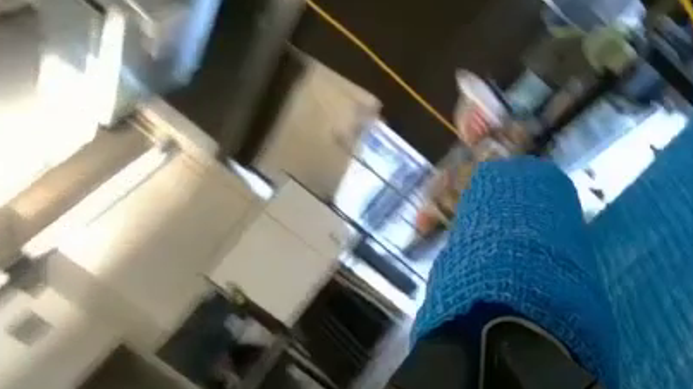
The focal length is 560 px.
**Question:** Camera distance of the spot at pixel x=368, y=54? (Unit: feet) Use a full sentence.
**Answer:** Seen from the camera, the spot at pixel x=368, y=54 lies at a depth of 13.1 ft.

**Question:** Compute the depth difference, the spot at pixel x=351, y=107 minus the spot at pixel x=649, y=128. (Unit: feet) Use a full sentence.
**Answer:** Taking the spot at pixel x=649, y=128 as the reference, the spot at pixel x=351, y=107 is farther away by 3.6 ft.

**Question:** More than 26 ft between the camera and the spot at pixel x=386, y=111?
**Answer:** No

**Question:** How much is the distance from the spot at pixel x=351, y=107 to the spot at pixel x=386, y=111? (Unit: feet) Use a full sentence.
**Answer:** The spot at pixel x=351, y=107 and the spot at pixel x=386, y=111 are 0.9 ft apart.

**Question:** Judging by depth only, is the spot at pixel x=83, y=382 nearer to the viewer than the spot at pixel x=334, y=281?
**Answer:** Yes

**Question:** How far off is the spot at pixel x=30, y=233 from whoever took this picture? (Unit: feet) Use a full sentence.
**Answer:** Looking through the camera, the spot at pixel x=30, y=233 is about 13.6 ft away.

